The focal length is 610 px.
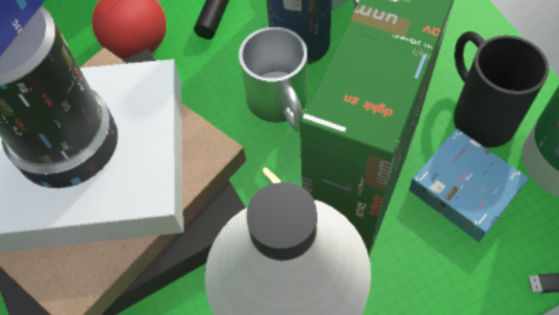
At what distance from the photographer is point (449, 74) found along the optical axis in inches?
25.98

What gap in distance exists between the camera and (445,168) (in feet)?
1.888

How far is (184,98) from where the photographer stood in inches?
25.98

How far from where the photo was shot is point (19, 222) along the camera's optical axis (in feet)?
1.601

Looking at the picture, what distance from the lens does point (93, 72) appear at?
1.820ft

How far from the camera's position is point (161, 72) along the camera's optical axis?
0.551m

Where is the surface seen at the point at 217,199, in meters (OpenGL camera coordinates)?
(-0.057, -0.039, -0.564)

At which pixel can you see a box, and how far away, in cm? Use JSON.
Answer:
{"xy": [374, 97], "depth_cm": 39.2}

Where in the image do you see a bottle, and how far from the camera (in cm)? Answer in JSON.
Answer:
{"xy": [289, 293], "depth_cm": 27.8}

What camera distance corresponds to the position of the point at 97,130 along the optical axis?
0.476 m

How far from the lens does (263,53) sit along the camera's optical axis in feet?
2.083

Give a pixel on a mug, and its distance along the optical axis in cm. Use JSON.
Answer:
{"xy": [272, 63], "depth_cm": 65.3}
